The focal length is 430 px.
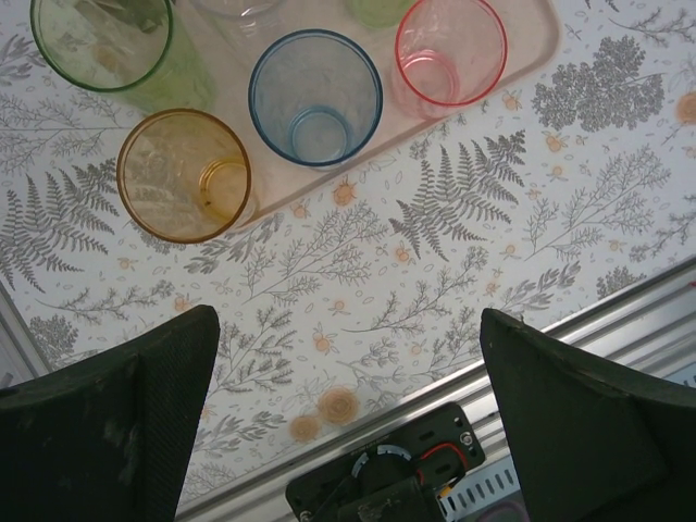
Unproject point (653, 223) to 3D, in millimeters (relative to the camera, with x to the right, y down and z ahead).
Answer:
(311, -39, 425)

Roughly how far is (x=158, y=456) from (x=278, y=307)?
31.4cm

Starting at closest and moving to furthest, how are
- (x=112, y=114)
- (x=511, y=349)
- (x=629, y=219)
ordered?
(x=511, y=349), (x=112, y=114), (x=629, y=219)

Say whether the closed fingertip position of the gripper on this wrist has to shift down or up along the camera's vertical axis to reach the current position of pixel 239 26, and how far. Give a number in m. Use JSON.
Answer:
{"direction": "up", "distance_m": 0.168}

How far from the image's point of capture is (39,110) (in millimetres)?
391

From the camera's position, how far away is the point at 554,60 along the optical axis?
0.41m

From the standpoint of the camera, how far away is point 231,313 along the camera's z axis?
1.363 feet

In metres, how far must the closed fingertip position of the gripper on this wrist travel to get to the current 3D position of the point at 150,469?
0.07

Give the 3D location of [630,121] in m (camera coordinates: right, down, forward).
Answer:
(0.282, -0.138, 0.414)

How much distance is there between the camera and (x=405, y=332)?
0.42 meters

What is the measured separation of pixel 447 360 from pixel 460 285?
3.04 inches

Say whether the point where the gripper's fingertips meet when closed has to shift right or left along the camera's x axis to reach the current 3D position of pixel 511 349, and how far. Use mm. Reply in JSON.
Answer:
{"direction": "right", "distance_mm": 46}

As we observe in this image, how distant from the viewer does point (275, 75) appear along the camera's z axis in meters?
0.28

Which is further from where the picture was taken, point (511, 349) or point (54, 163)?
point (54, 163)

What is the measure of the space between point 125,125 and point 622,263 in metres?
0.50

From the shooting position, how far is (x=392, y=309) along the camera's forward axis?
1.383 ft

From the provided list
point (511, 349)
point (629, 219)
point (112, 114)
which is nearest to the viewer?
point (511, 349)

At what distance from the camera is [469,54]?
0.36 meters

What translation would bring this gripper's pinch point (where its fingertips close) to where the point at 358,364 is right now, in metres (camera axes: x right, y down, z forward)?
(0.013, 0.084, 0.276)

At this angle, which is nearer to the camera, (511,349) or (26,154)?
(511,349)

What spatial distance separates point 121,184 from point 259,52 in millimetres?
203

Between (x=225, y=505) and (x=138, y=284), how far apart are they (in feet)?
0.79

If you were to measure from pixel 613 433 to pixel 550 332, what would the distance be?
396 millimetres

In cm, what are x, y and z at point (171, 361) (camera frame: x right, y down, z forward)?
(-4.5, 2.6, 11.0)

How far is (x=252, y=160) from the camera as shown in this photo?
0.40 m

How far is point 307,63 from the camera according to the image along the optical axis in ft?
0.97
